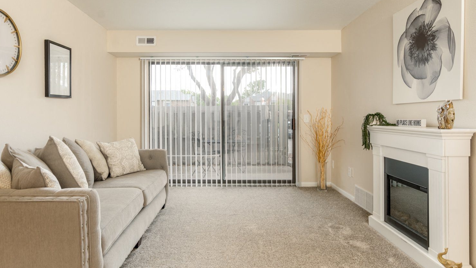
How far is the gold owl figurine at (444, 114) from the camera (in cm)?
238.1
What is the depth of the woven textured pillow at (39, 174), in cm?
198.0
